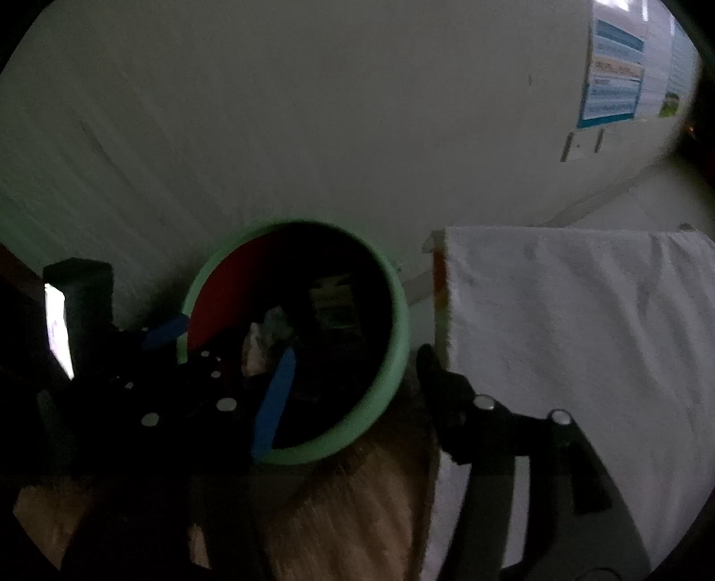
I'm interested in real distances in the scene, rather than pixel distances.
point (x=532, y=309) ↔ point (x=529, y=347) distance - 4 centimetres
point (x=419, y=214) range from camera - 46 centimetres
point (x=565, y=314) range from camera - 20 centimetres
